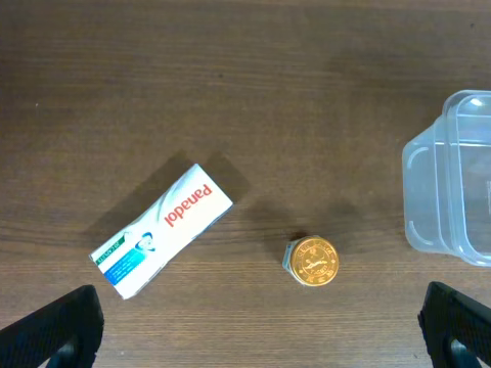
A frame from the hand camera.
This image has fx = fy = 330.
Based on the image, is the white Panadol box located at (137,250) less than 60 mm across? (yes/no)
yes

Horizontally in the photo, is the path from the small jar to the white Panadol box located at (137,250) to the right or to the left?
left

